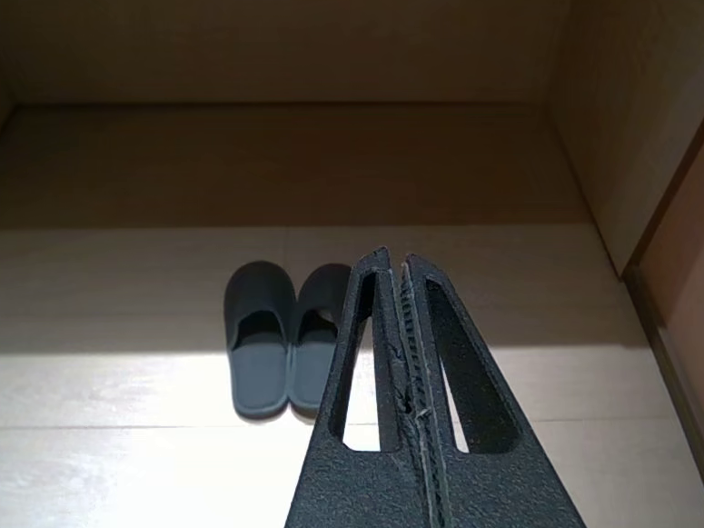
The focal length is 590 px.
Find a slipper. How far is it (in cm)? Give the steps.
Location: (259, 293)
Edge pixels: (227, 339), (285, 339)
Size in pixels = 285 - 227 = 58 px
True size: about 8.4 cm
Depth = focal length * true size / size in pixels = 590 * 8.4 / 58 = 85.4 cm
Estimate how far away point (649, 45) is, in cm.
85.5
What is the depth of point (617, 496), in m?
0.73
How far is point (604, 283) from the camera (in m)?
0.96
